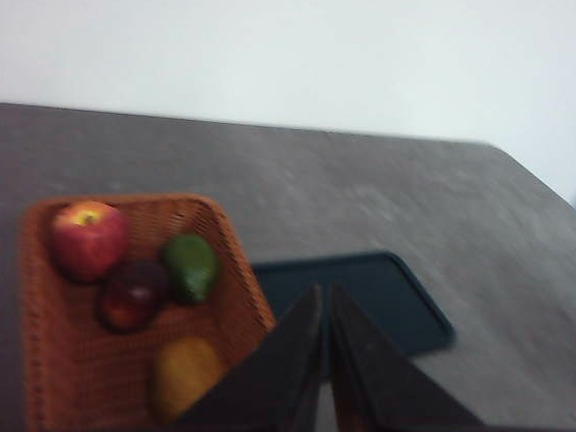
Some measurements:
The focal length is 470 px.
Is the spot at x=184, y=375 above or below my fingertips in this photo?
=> Below.
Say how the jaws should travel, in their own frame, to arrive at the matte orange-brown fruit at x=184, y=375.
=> Left 4.4 inches; down 7.8 inches; forward 7.4 inches.
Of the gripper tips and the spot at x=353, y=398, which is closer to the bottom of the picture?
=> The spot at x=353, y=398.
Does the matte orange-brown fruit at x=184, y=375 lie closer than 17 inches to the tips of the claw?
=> Yes.
